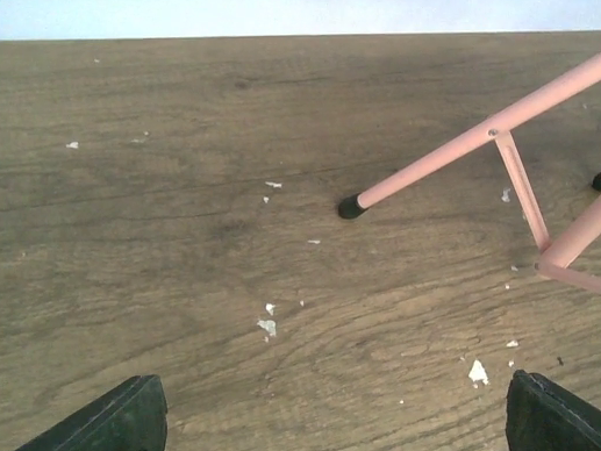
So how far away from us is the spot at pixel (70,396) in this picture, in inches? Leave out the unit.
11.8

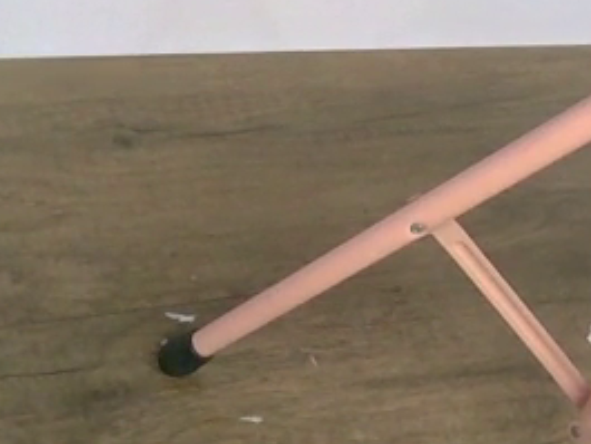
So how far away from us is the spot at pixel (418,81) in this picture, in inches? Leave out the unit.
25.6

